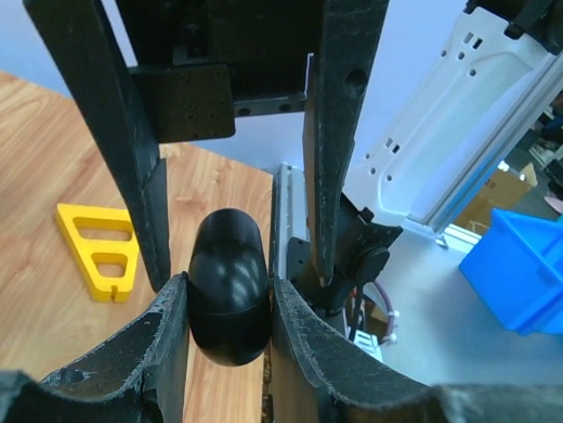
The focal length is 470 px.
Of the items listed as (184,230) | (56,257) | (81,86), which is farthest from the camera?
(184,230)

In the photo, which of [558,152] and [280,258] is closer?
[280,258]

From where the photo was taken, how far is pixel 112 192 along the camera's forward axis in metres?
0.563

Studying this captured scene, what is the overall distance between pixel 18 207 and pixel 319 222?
41.4cm

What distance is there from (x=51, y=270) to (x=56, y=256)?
0.020 m

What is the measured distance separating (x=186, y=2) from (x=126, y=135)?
0.173ft

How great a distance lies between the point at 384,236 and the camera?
1.563 feet

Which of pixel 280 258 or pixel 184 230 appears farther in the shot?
pixel 280 258

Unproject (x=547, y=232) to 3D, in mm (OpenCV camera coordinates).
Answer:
(433, 36, 806)

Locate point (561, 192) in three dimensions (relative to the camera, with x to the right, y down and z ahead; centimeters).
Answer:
(254.5, -16.7, 452.5)

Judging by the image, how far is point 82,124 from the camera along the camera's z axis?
2.145ft

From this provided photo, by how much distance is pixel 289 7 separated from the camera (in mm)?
165

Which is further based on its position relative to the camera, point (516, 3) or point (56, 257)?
point (56, 257)

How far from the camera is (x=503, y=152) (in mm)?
782

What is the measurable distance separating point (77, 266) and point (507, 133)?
2.149 ft

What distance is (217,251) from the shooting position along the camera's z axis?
0.138 meters

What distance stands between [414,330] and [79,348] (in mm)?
412

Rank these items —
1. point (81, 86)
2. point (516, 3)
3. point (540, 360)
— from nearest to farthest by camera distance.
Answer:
1. point (81, 86)
2. point (516, 3)
3. point (540, 360)

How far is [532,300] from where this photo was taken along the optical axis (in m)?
0.671

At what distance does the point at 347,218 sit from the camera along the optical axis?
0.471 m

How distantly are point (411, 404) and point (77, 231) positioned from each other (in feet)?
1.574

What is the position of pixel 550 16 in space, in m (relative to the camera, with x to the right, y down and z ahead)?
(0.197, -0.143, 0.369)

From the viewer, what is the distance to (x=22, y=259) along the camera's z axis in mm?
426
